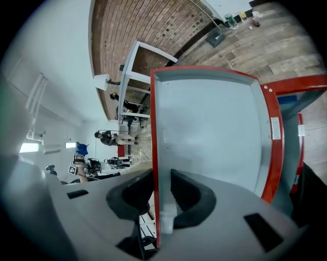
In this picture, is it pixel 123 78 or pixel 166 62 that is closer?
pixel 123 78

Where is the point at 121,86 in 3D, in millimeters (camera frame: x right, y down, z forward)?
(-466, -521, 738)

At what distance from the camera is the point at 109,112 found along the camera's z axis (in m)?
3.18

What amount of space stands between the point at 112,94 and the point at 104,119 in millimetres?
2793

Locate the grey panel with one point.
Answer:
(209, 127)

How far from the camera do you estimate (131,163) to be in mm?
3830

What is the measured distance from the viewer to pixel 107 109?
2.83 meters

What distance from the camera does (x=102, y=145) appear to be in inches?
149.53

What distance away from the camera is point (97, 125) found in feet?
12.15

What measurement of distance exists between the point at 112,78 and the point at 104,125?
3549 mm

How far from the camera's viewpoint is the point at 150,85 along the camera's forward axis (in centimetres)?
175.3

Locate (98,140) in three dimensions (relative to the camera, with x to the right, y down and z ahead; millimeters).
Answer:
(-3744, 473, 3690)

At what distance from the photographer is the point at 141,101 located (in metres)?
2.45

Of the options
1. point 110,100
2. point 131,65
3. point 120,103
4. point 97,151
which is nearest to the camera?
point 131,65

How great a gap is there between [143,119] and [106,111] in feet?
7.08

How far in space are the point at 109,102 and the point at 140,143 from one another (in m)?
1.81

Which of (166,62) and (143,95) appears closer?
(166,62)

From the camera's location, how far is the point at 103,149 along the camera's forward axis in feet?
12.50
